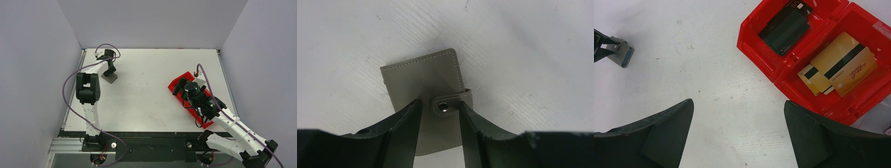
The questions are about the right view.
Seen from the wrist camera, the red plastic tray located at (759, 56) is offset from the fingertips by 4 cm right.
